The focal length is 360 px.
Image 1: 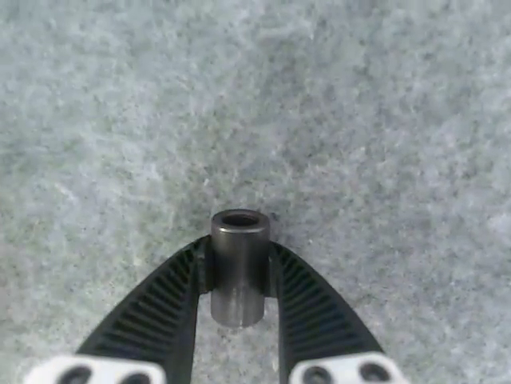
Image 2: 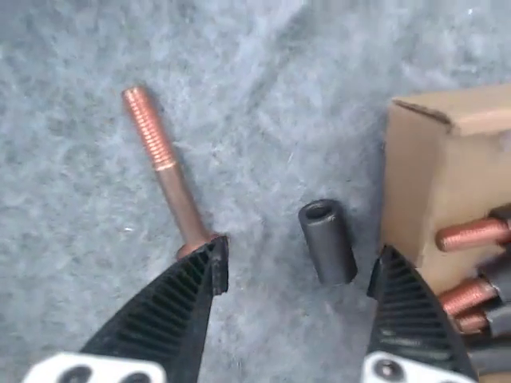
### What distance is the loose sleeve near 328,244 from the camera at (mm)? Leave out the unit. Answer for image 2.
153

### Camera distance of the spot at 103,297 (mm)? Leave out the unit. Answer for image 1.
134

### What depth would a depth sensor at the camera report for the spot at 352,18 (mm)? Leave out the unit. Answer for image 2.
138

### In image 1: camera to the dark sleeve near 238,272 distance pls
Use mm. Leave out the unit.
110

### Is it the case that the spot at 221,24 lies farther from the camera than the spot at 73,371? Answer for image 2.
yep

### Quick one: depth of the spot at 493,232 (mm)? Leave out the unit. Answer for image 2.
150

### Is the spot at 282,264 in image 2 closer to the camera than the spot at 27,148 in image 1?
nope

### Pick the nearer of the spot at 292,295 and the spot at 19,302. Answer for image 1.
spot at 292,295

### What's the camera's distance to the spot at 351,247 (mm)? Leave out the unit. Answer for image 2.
162

